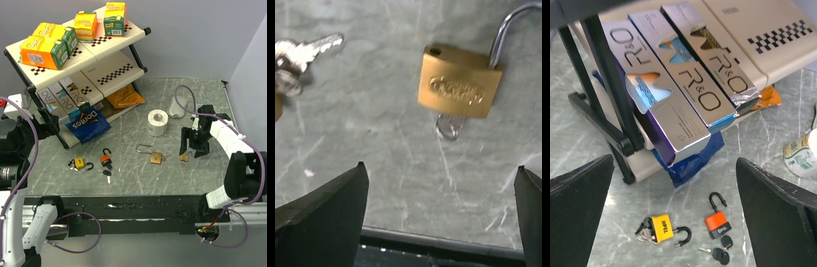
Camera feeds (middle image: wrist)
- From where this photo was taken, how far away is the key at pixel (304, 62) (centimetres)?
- About 19.6 cm from the camera.
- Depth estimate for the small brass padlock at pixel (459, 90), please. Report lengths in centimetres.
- Estimated at 16.4 cm.
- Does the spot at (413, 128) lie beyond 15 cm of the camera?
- yes
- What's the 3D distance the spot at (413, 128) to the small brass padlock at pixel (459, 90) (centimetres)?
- Just about 5.5 cm.
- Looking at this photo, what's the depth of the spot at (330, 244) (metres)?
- Close to 0.108 m.
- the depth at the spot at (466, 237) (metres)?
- 0.289 m or so.
